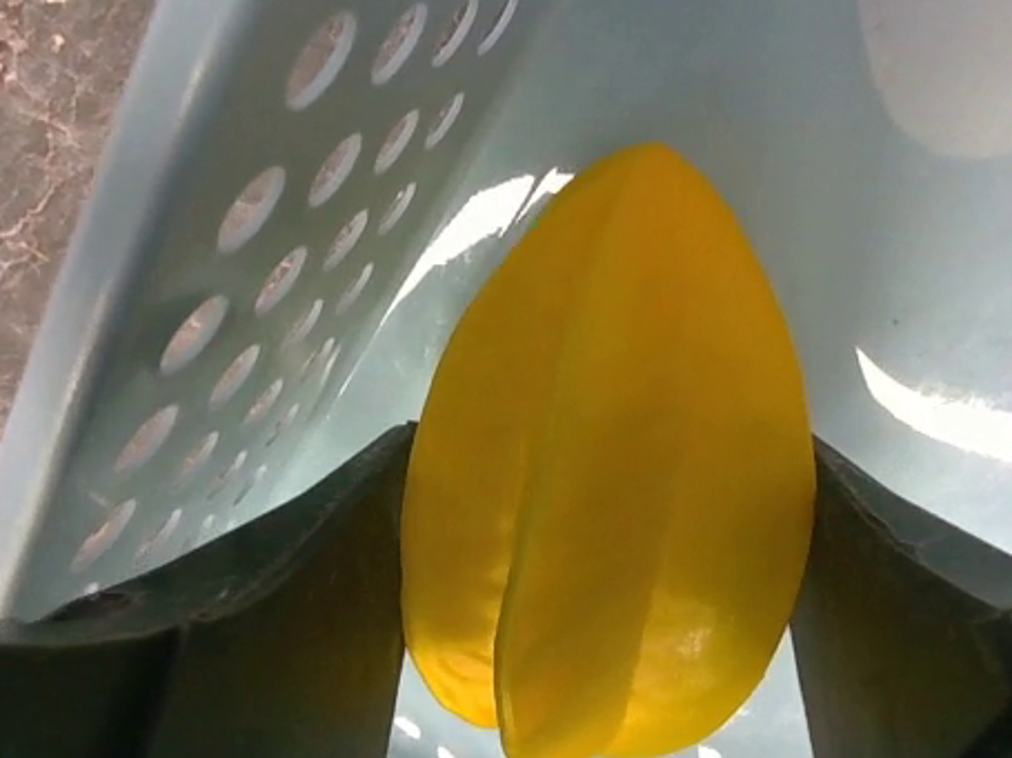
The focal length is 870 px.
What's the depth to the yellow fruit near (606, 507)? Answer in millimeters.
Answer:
109 mm
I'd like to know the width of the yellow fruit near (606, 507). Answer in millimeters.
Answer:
54 mm
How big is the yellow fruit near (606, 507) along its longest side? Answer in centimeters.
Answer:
8.2 cm
